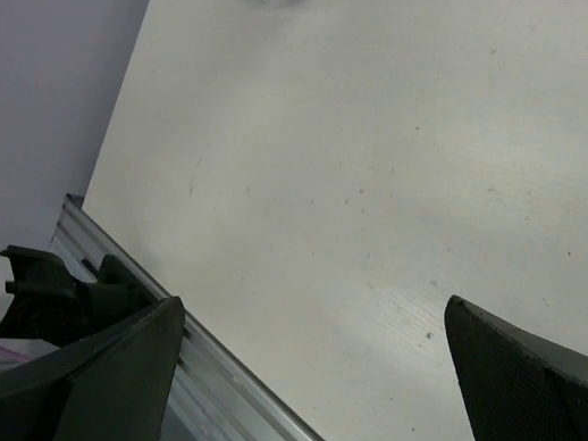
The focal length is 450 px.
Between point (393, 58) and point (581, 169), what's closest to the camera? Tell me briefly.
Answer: Of point (393, 58) and point (581, 169), the shallower in depth is point (581, 169).
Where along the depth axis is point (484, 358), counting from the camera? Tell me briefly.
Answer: Measured from the camera, point (484, 358) is 11.0 cm away.
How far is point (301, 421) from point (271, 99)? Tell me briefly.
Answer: distance from point (301, 421) to point (271, 99) is roughly 29.6 cm
